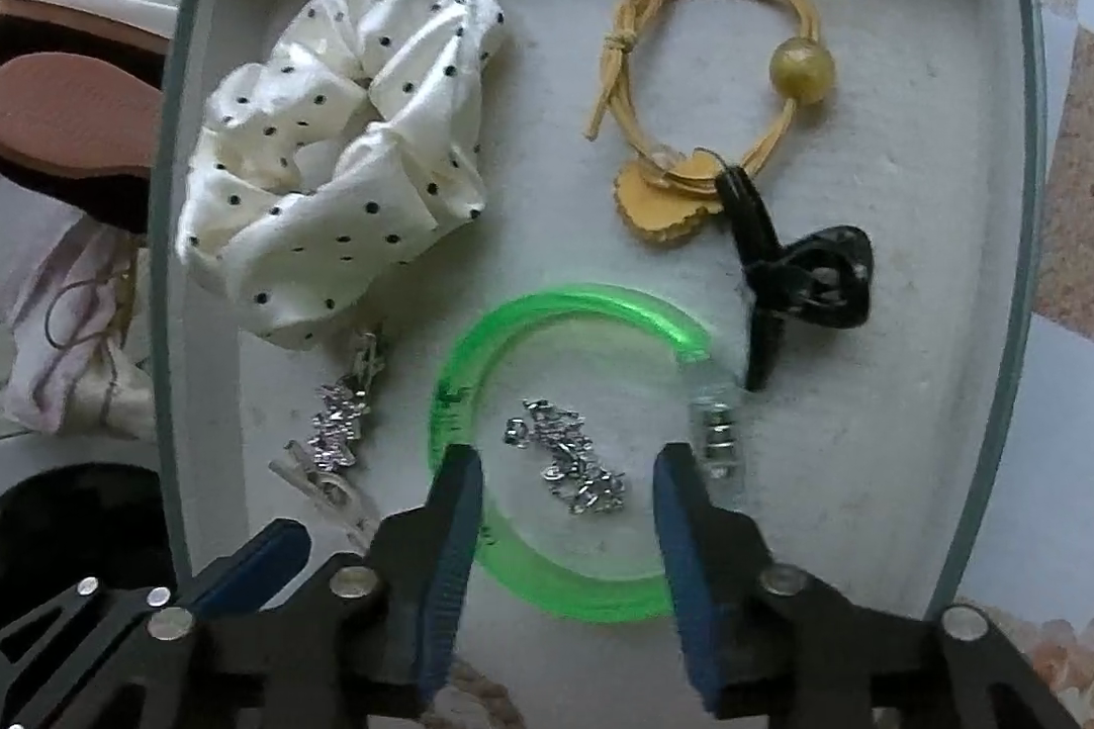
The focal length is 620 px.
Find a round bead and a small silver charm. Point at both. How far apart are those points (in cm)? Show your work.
Round bead: pixel (802, 67), depth ≈ 10.6 cm
Small silver charm: pixel (577, 477), depth ≈ 14.1 cm
Difference in the image plane ≈ 9.5 cm
Depth difference = 14.1 - 10.6 = 3.5 cm
Total distance = √(difference in the image plane² + depth difference²) = √(9.5² + 3.5²) = 10.1 cm
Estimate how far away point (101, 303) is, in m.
0.405
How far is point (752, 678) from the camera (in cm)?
6.4
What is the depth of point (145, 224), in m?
0.410
